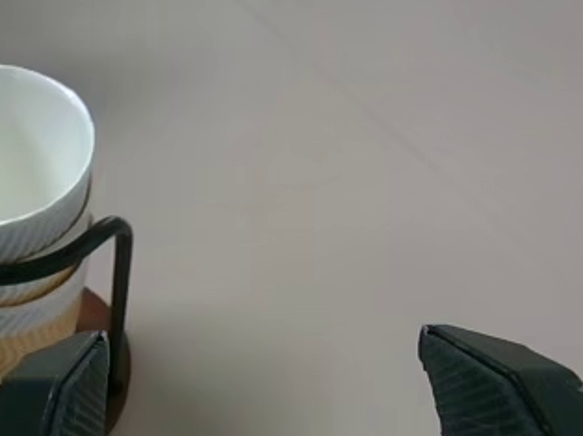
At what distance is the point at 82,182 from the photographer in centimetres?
21.3

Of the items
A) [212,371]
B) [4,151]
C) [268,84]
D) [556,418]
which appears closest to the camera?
[556,418]

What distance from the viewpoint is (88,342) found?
0.299ft

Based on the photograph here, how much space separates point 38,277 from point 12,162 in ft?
0.14

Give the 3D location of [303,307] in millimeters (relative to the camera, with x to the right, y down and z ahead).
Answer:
(6, 44, 363)

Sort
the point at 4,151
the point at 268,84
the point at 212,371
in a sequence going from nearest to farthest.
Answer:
the point at 4,151 → the point at 212,371 → the point at 268,84

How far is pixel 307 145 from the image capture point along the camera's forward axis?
0.45m

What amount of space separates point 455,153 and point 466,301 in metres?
0.12

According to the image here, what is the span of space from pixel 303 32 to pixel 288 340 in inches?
10.32

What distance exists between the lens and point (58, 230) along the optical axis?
211mm

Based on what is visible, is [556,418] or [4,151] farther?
[4,151]

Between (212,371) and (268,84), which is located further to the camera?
(268,84)

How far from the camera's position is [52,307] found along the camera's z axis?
23.3 cm

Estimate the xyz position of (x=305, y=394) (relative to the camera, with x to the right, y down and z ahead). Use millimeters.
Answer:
(6, 79, 329)

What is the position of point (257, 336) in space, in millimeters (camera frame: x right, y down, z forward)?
(-16, 56, 343)

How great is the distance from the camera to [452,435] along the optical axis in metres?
0.10

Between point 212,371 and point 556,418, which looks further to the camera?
point 212,371

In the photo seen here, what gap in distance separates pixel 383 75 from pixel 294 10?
0.09 m

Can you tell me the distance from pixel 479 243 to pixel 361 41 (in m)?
0.19

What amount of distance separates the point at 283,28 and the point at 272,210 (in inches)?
6.98

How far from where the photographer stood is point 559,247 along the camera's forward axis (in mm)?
444

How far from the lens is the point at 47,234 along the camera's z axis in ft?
0.68

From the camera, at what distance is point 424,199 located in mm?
442
